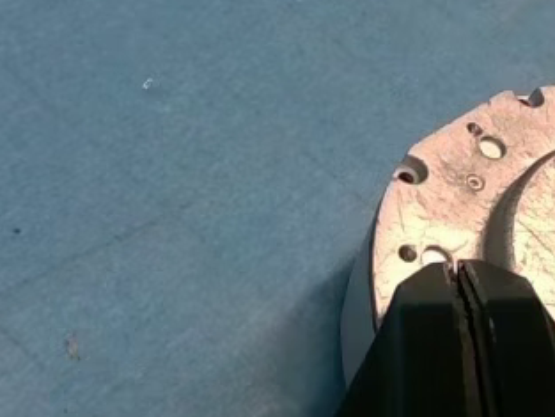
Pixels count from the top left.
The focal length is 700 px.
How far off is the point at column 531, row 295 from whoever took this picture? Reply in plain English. The estimated depth of the point at column 531, row 295 from the camera is 8.0 centimeters.
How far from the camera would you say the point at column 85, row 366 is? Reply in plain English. Along the camera's viewing axis, the point at column 85, row 366 is 12.9 centimeters out.
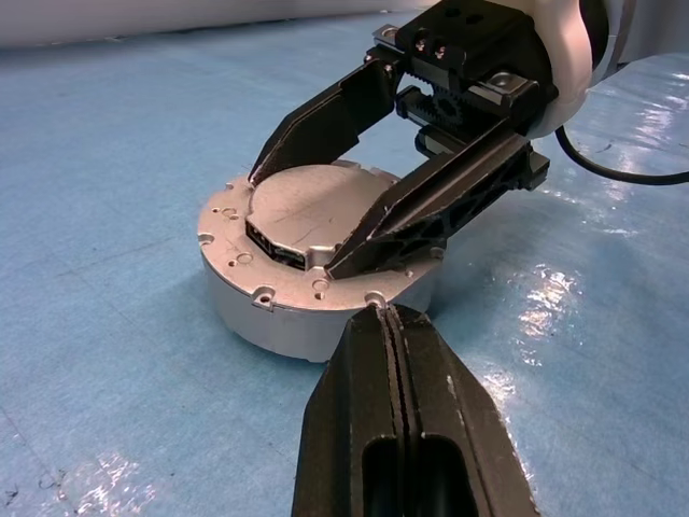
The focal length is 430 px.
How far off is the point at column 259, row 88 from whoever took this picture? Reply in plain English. The estimated depth of the point at column 259, row 88 from the camera is 37.9 centimeters.
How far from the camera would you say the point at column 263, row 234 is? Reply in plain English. Along the camera's viewing axis, the point at column 263, row 234 is 14.2 centimeters out.
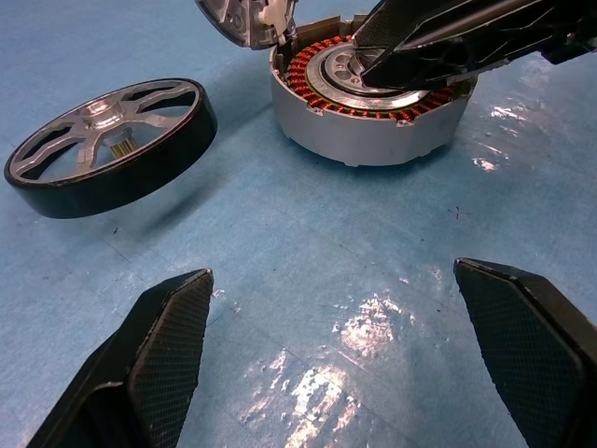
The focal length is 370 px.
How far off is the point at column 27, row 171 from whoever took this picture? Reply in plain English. The estimated depth of the point at column 27, row 171 from the camera is 13.6 centimeters.
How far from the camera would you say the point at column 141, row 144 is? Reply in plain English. Along the camera's viewing axis, the point at column 141, row 144 is 14.1 centimeters out.
